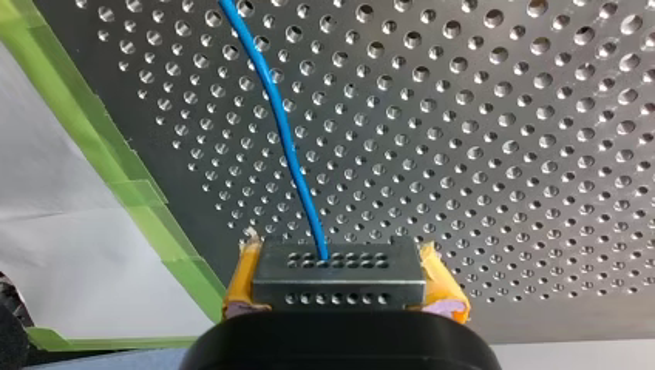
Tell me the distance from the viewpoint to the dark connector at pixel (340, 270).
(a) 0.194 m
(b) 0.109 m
b
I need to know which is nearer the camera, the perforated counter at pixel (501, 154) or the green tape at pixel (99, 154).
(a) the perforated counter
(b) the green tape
a
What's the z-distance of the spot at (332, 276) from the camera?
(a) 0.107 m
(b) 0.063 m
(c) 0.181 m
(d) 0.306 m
a
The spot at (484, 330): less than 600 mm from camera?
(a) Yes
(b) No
a
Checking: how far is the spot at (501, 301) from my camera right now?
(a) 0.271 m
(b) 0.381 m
b
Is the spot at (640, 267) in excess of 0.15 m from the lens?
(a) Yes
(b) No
a
